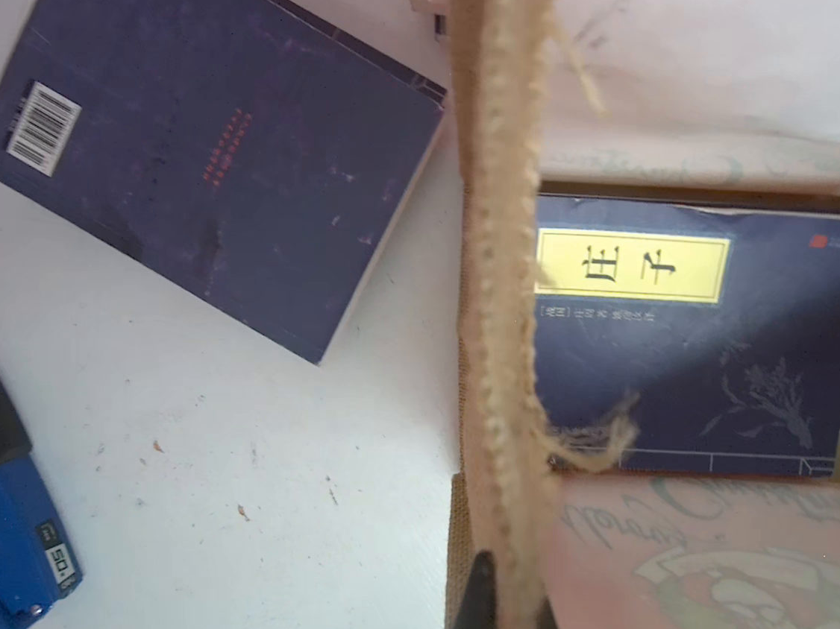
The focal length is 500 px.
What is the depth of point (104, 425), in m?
0.303
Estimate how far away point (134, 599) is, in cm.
30.9
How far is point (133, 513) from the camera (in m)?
0.306
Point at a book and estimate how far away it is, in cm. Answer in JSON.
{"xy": [207, 127], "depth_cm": 24.8}
